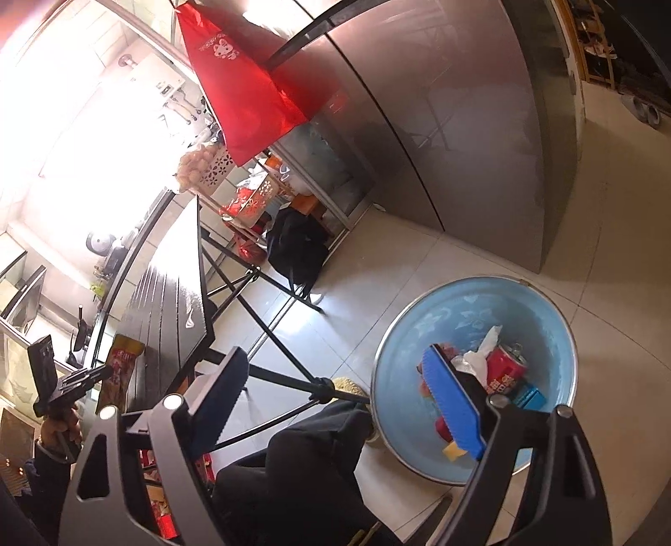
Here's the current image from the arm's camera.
The red bag located at (243,92) is how far from the camera? Answer: Approx. 64.6 centimetres
What's the camera depth reading for the steel fridge located at (461,125)? Answer: Approx. 41.4 centimetres
Estimate, in the real 3D scene, the distance from the red bag located at (243,92) to the surface at (462,75). Answer: Approx. 68.2 centimetres
The surface at (462,75) vs the surface at (308,233): is the first one farther from the camera? Answer: No
So how far away from us is the blue basin located at (545,311) in this picture? Answer: Approx. 21.6 centimetres
is the red can located at (509,371) nearer to camera compared to the black bag located at (297,248) Answer: Yes
Of the surface at (391,334) and the surface at (466,232), which one is farther from the camera? Answer: The surface at (466,232)
What's the range from the camera to the surface at (513,181)? Answer: Approx. 43.4 centimetres
